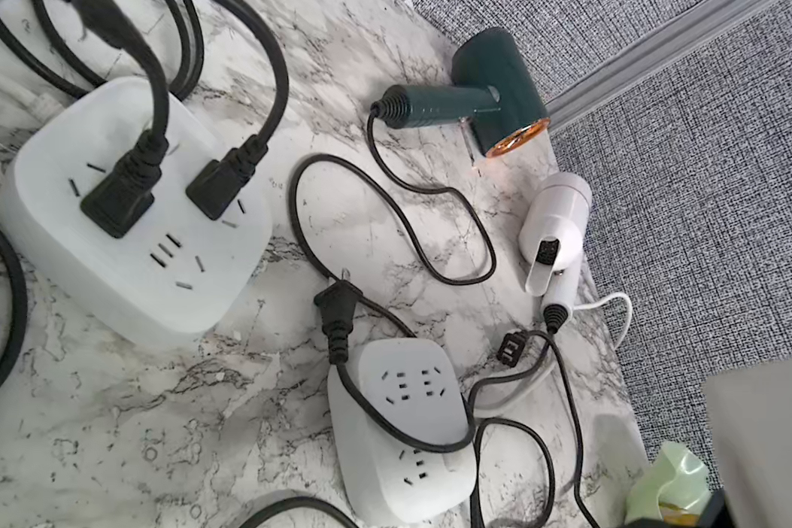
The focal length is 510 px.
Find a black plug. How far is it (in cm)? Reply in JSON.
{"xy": [119, 199], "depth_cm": 18.5}
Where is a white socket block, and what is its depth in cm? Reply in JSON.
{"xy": [160, 280], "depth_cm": 20.2}
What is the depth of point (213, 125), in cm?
28.7
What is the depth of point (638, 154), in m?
0.75
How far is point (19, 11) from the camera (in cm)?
22.4
